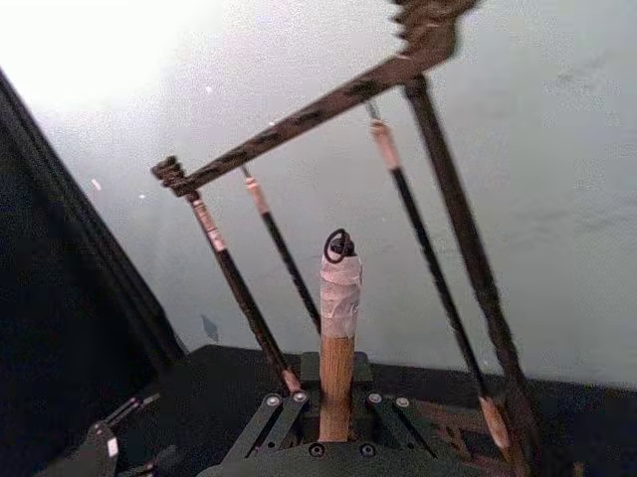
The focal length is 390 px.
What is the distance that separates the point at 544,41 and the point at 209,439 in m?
0.617

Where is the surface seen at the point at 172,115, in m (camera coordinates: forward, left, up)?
(0.592, 0.218, 0.187)

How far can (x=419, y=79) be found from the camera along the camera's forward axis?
19.0 centimetres

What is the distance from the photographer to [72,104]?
78.1cm

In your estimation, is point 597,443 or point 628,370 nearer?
point 597,443

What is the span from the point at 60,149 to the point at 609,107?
1055mm

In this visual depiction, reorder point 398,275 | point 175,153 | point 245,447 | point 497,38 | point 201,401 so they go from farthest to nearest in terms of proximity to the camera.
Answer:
point 201,401 > point 175,153 > point 398,275 > point 497,38 > point 245,447

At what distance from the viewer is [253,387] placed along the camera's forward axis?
65.5 cm

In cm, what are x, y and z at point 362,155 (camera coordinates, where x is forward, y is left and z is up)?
(41.9, -5.0, 8.9)

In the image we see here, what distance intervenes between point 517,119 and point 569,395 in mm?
268

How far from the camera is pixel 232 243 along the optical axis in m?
0.662

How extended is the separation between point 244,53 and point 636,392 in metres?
0.522

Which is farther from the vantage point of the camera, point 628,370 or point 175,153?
point 175,153

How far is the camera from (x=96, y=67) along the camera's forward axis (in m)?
0.662

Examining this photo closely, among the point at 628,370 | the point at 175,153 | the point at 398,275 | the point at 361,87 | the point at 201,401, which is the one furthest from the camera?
the point at 201,401

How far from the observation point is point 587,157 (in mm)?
296

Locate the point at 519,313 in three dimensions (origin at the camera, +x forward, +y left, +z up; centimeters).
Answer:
(39.4, -20.5, -7.6)

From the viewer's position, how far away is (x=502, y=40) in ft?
0.965

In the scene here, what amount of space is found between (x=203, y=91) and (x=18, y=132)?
2.166 ft

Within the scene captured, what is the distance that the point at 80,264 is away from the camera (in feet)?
3.097

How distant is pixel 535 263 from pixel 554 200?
0.066m

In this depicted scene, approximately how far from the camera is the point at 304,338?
0.664 metres

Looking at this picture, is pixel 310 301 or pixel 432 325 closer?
pixel 310 301
